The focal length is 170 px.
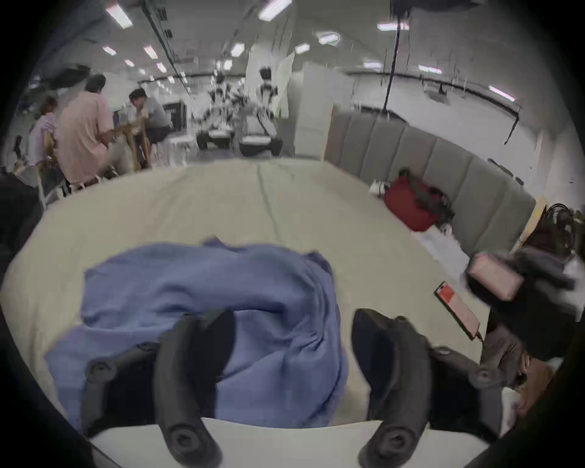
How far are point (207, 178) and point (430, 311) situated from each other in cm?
78.9

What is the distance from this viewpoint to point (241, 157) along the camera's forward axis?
2.625 m

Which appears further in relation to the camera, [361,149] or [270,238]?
[361,149]

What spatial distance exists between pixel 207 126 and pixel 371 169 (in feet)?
11.098

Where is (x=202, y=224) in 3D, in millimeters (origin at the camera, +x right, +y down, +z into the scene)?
(-210, -24, 370)

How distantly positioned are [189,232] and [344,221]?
40.8cm

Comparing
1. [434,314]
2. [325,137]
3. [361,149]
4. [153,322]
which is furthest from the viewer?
[325,137]

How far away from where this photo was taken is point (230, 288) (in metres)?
0.198

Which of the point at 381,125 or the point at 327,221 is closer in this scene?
the point at 327,221

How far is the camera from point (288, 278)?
216 mm

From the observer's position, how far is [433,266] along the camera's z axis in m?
0.380

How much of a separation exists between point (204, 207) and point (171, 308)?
0.307 metres

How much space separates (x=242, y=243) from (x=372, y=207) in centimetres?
49.7

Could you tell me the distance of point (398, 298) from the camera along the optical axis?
11.52 inches

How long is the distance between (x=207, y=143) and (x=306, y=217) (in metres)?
3.383

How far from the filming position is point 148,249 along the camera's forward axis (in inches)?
9.81

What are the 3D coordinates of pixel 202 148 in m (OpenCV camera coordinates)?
(-1.781, -1.688, 2.839)

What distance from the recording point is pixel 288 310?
0.192 meters

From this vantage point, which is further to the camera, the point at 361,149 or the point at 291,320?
the point at 361,149

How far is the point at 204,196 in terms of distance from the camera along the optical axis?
472mm

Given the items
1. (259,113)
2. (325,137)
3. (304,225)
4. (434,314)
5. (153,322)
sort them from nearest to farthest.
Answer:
1. (153,322)
2. (434,314)
3. (304,225)
4. (325,137)
5. (259,113)

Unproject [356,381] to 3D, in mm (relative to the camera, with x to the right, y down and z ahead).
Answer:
(87, 201, 170)

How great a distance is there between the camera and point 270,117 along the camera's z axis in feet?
7.977
